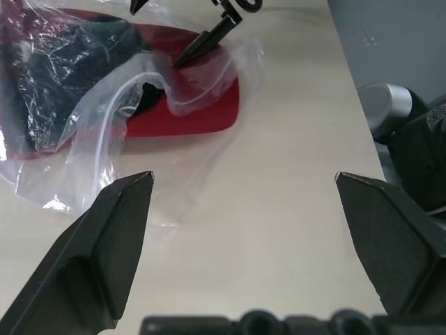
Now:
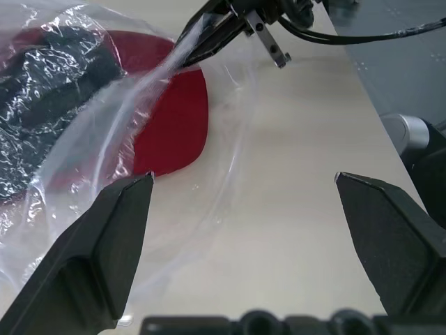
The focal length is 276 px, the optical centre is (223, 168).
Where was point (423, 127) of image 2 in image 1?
[406, 96]
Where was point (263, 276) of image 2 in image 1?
[229, 210]
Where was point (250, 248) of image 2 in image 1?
[220, 186]
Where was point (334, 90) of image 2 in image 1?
[315, 51]
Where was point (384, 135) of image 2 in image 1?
[357, 95]
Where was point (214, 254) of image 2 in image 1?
[187, 190]
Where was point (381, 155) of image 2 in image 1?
[351, 113]
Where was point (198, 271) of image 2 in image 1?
[172, 203]
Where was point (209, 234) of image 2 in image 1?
[184, 173]
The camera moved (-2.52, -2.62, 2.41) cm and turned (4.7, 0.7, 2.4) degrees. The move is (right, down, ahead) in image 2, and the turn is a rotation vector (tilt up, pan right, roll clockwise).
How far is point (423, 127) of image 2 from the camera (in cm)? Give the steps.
Match in image 1: (406, 96)
Lens distortion: small
Corrected for the turn = (406, 96) rotated by (-4.7, -0.7, -2.4) degrees = (395, 113)
Shift in x = 395 - 423 = -28 px
Pixels from centre = 395 - 223 = 172 px
Depth = (focal length · move right - pixels from centre · move ahead) / shift = (276 · (-2.52) - 172 · 2.41) / (-28) = (-695.52 - 414.52) / (-28) = -1110.04 / (-28) = 39.6 cm
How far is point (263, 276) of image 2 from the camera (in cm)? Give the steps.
Match in image 1: (229, 210)
Lens distortion: small
Corrected for the turn = (229, 210) rotated by (-4.7, -0.7, -2.4) degrees = (228, 233)
Shift in y = 233 - 276 = -43 px
Pixels from centre = 233 - 168 = 65 px
Depth = (focal length · move down - pixels from centre · move ahead) / shift = (276 · (-2.62) - 65 · 2.41) / (-43) = (-723.12 - 156.65) / (-43) = -879.77 / (-43) = 20.5 cm
